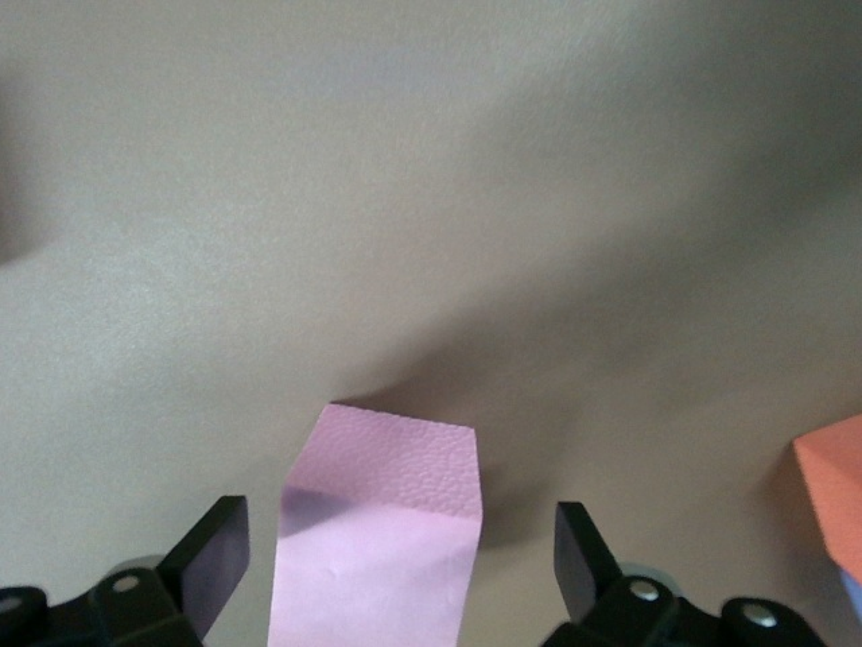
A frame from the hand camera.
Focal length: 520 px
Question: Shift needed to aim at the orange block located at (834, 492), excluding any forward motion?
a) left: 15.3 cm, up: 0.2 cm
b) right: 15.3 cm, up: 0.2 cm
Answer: b)

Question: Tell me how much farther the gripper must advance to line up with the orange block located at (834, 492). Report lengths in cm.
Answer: 2.1 cm

